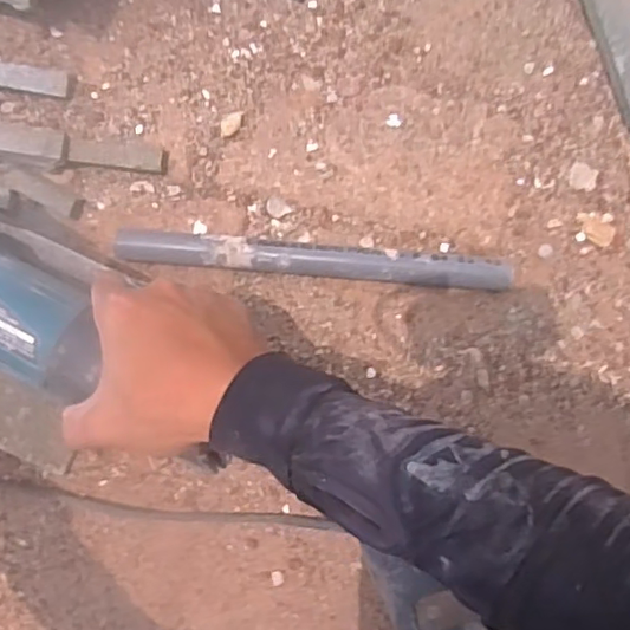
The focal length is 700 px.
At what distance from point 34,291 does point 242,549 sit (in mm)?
250

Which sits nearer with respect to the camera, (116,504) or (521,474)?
(521,474)

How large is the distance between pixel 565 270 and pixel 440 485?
0.877ft

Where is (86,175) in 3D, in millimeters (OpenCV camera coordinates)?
(-163, -100, 500)

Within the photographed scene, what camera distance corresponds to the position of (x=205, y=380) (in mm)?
317

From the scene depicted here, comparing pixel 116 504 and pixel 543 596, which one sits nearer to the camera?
pixel 543 596

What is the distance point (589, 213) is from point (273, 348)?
0.239 m

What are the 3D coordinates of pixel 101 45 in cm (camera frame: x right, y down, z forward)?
(-15.3, -19.2, 49.9)

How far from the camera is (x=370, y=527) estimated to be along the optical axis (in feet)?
0.964

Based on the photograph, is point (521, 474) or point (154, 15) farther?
point (154, 15)

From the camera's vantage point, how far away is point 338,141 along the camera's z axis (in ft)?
1.613

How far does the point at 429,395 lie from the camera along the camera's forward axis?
49.9 centimetres

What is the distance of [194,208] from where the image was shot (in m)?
0.501

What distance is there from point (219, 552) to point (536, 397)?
254 millimetres

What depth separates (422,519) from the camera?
279 mm

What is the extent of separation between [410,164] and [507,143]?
68 millimetres

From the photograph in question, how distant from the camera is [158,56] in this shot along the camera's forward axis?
0.493m

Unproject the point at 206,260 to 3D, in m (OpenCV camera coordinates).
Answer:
(-0.074, -0.037, 0.479)

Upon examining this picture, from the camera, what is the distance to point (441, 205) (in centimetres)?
48.9

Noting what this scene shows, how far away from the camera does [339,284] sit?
502 millimetres

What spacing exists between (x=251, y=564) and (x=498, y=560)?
11.26 inches
